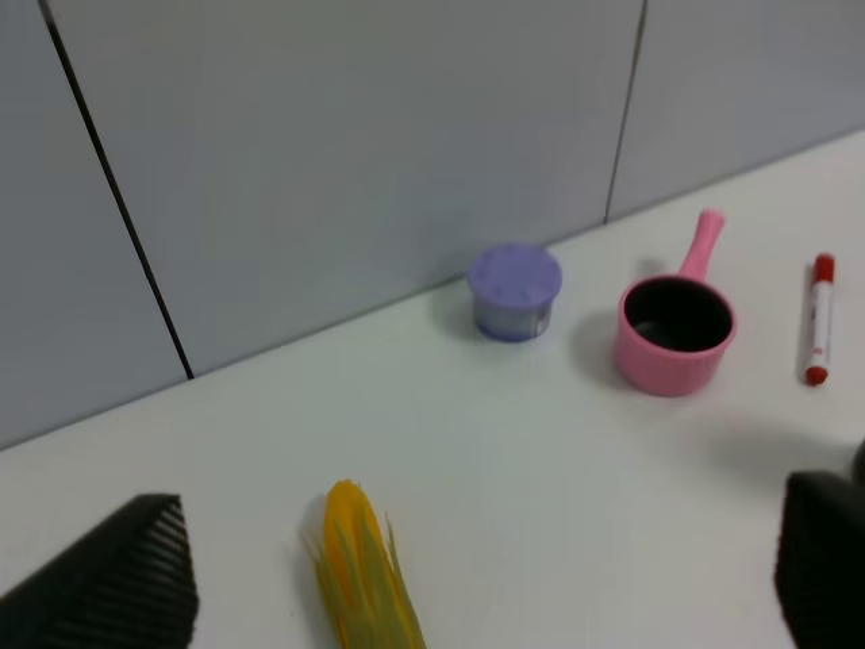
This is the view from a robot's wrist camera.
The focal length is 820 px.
- Before I do anything, I need to know how wide the purple lid is. Tell me briefly.
- 7 centimeters, roughly.
- How far away does the red marker sit from the point where this was shot? Tell me briefly.
- I'd estimate 72 centimeters.
